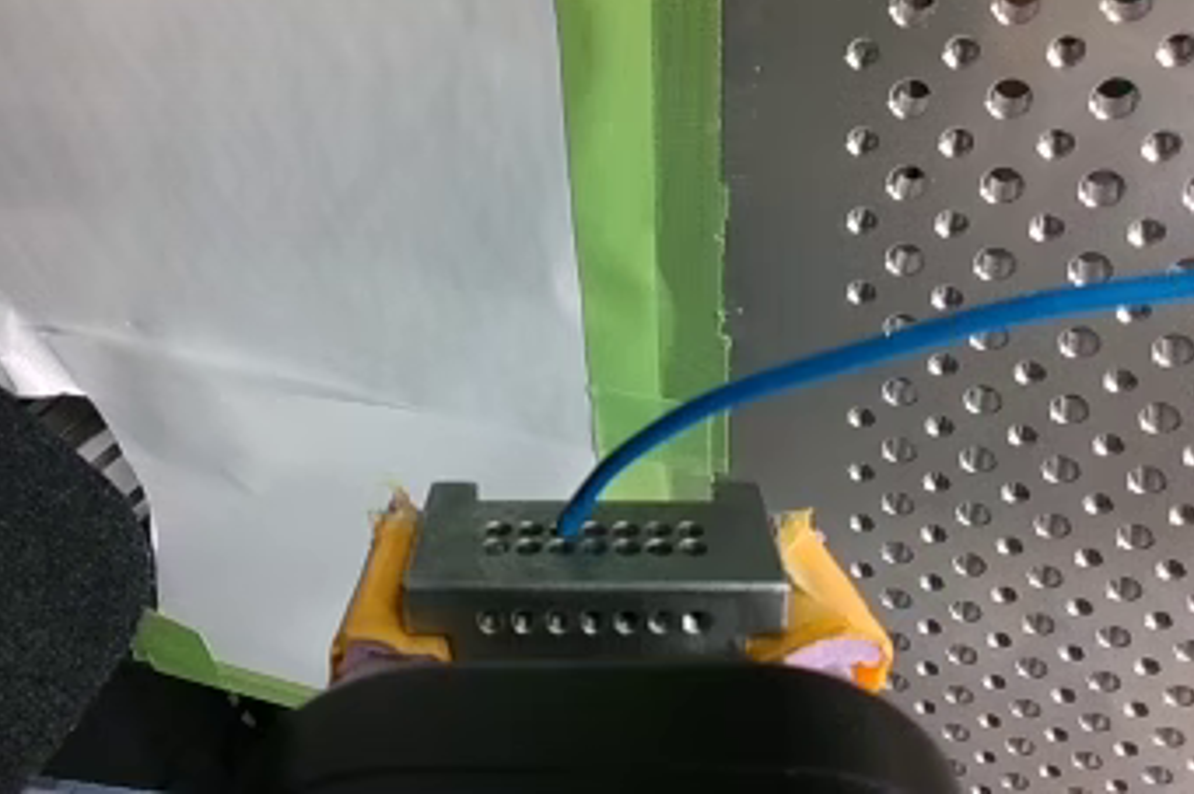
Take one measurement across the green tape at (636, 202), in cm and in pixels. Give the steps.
Real span ~ 4.0 cm
Edges: (576, 204), (723, 201)
Span in the image = sqrt((723 - 576)**2 + (204 - 201)**2) = 147 px
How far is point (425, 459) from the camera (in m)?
0.385
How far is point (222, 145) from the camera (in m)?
0.337
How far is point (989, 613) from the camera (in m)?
0.317
